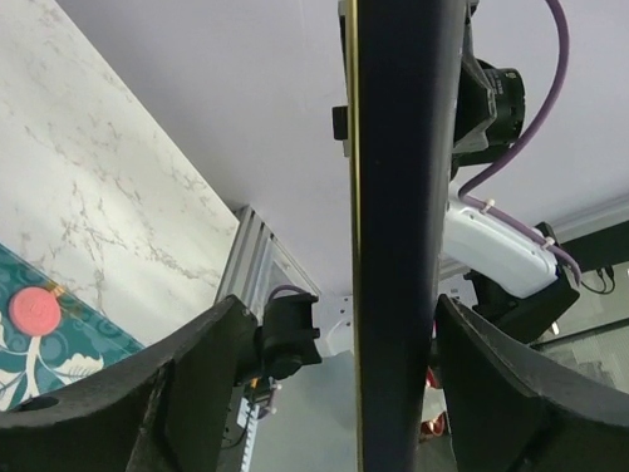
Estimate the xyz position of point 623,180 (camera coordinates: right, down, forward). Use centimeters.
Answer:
(51.2, -9.3, 78.5)

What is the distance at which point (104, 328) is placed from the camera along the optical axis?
0.504 m

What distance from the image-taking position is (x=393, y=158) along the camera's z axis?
8.4 cm

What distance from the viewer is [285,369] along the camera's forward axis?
1.957ft

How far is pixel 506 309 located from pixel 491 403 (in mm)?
484

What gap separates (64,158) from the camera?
0.553m

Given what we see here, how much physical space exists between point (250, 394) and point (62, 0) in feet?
1.952

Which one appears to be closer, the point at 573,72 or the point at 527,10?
the point at 527,10

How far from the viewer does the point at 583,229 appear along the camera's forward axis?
827 mm

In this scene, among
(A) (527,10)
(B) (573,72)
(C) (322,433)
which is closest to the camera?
(A) (527,10)

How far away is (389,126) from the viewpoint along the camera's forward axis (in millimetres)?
81

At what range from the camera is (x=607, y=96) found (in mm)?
699

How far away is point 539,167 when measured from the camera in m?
0.782

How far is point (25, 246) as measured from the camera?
0.472m

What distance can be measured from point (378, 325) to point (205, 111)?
2.385 ft

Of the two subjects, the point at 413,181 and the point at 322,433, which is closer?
the point at 413,181

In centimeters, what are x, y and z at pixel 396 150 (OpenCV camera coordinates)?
(1.4, -1.5, 8.3)

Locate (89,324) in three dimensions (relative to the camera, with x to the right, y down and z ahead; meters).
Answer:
(-0.221, 0.088, 0.495)

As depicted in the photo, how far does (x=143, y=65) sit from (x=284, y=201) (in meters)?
0.307

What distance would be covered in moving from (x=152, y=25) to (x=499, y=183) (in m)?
0.583

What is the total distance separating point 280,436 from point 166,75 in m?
0.556

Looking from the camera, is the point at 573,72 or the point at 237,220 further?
the point at 237,220

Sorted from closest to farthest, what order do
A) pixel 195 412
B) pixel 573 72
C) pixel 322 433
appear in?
pixel 195 412, pixel 573 72, pixel 322 433
